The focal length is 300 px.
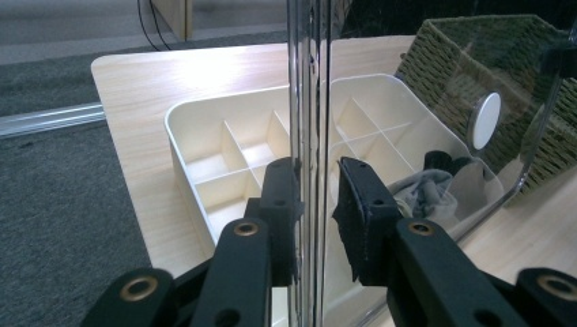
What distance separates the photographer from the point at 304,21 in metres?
0.071

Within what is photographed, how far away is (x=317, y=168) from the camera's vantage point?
0.084 meters

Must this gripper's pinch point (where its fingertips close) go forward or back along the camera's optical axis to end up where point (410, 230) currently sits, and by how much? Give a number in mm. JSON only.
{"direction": "back", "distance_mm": 44}

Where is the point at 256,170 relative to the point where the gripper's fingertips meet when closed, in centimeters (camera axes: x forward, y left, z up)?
(15.8, 3.9, 0.1)

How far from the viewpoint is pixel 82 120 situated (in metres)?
1.051

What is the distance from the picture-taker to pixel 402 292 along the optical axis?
6.9 centimetres

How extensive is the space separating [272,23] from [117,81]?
162.7cm

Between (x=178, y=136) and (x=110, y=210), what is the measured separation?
0.782 metres

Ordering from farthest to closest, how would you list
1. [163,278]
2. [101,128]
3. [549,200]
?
[101,128] > [549,200] > [163,278]

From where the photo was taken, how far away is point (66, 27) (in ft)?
4.306

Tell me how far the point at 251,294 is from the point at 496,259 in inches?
15.43

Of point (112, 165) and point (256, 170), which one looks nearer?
point (256, 170)

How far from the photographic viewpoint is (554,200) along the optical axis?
44.0cm

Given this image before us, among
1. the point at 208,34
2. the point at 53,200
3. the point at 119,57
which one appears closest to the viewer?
the point at 119,57

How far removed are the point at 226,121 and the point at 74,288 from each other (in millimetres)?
770

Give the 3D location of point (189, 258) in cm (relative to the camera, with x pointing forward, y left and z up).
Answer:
(25.3, 8.5, -8.1)

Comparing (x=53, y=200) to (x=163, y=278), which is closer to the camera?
(x=163, y=278)

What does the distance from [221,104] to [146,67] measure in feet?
0.575

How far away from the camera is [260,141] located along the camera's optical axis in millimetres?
345

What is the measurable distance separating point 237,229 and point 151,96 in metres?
0.337

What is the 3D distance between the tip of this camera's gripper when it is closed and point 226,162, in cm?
21.7

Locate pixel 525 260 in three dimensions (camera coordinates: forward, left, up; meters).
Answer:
(0.353, -0.286, -0.117)

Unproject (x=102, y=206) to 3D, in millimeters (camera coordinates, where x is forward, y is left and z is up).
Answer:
(899, 572, -131)

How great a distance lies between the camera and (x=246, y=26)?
5.663 feet

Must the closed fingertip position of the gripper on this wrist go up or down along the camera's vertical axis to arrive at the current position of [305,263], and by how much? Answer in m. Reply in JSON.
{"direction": "down", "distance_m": 0.025}

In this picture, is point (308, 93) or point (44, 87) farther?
point (44, 87)

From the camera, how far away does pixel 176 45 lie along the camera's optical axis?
146.8cm
